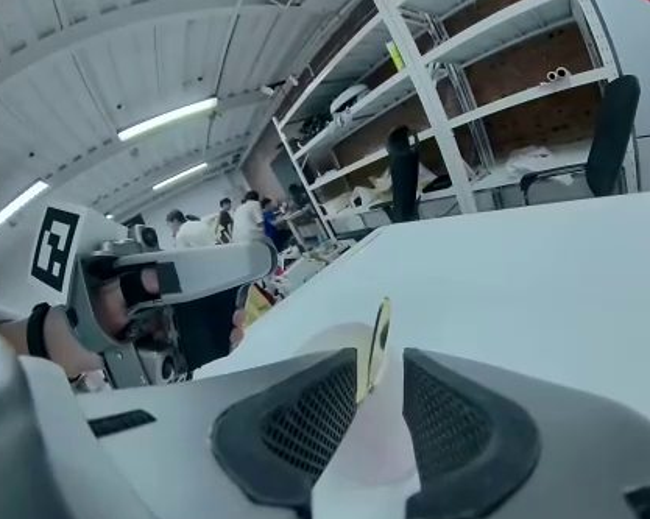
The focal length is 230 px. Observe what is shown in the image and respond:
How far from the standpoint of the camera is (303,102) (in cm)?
209.6

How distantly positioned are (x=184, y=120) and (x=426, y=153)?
3.203 m

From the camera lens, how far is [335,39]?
201.7 cm

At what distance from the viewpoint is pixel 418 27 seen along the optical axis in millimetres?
1207

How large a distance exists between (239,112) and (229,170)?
2.277m

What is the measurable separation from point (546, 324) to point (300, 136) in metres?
2.944

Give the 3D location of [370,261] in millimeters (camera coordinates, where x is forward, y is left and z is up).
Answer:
(521, -100, -4)

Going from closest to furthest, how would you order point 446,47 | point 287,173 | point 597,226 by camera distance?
point 597,226
point 446,47
point 287,173

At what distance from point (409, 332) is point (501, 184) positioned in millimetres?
1326

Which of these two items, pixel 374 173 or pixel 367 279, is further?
pixel 374 173

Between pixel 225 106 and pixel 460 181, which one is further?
pixel 225 106

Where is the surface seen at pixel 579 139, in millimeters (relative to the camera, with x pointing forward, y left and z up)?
(880, -1683, 797)

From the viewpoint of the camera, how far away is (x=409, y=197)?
131.2 cm

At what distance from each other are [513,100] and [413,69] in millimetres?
631

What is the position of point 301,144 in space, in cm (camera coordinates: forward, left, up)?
(262.9, 31.7, 135.1)

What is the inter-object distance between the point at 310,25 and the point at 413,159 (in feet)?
8.332

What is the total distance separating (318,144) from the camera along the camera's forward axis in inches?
96.99

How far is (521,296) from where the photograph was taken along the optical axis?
0.209m

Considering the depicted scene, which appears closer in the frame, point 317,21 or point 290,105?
point 317,21

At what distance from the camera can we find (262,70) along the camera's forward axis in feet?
9.391

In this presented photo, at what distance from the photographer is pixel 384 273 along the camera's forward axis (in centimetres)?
43.7

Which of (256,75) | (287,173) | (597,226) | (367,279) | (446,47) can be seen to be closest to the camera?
(597,226)

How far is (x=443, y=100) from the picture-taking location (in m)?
1.541
